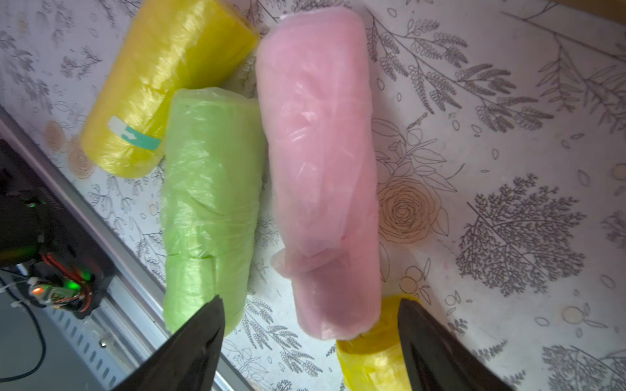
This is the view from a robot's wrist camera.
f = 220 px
aligned with the yellow roll near (368, 355) within 0.8 inches? no
Does aligning the hand with the green roll near (210, 203) involve moving right? no
Work out how the tool tip must move in its own frame to touch the pink roll near (318, 169). Answer in inches. Roughly is fine. right: 0 inches; up: 2 inches; forward: 1 inch
1 inch forward along the gripper axis — would that still leave it short of the green roll near (210, 203)? yes
